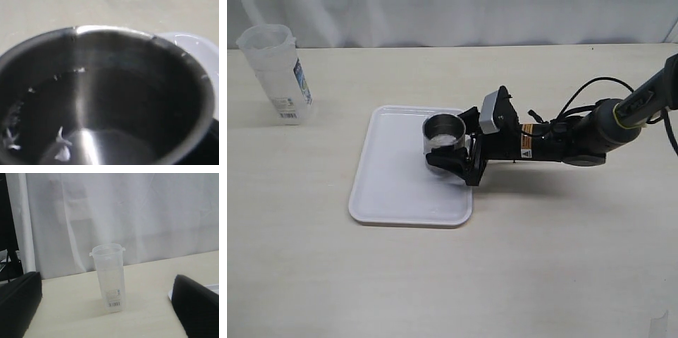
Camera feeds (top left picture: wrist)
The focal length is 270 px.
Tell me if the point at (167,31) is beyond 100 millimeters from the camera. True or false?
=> true
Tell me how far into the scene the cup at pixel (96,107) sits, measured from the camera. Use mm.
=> ~138 millimeters
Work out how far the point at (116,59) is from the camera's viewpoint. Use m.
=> ~0.127 meters
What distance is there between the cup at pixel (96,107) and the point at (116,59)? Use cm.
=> ~2.7 centimeters
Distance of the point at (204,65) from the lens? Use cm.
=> ~24.6 centimeters
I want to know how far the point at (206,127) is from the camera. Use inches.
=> ~3.1 inches
